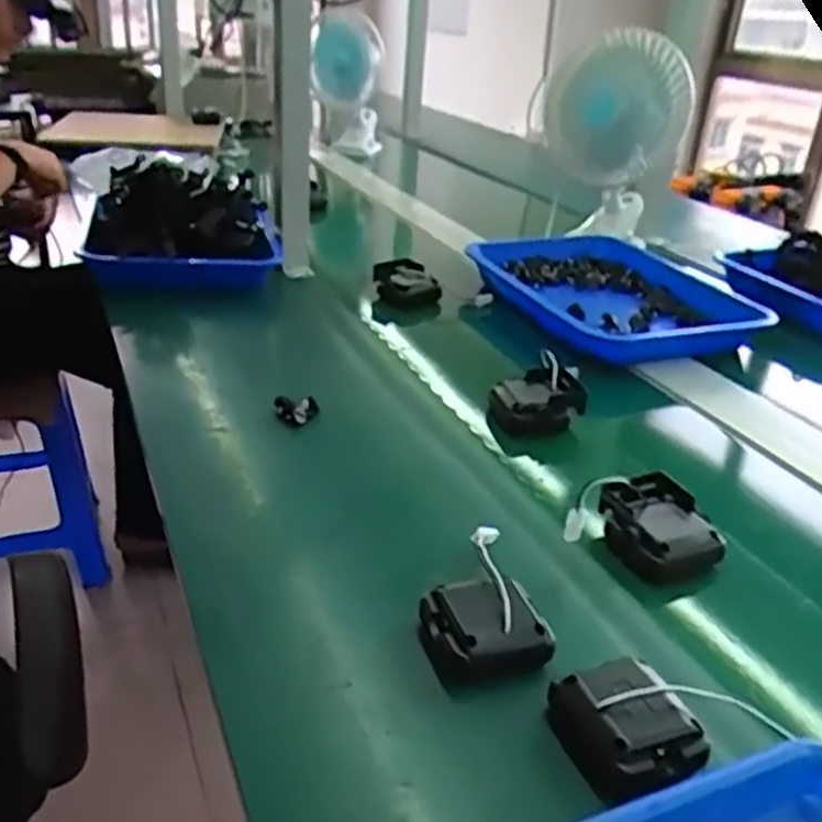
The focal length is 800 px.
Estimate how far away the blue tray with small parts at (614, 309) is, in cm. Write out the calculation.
Endpoints: (478, 242), (724, 352)
Actual size ~ 35.4 cm
Size in pixels = sqrt((724 - 478)**2 + (352 - 242)**2) = 269 px
Distance from the camera = focal length * actual size / size in pixels = 800 * 35.4 / 269 = 105.3 cm
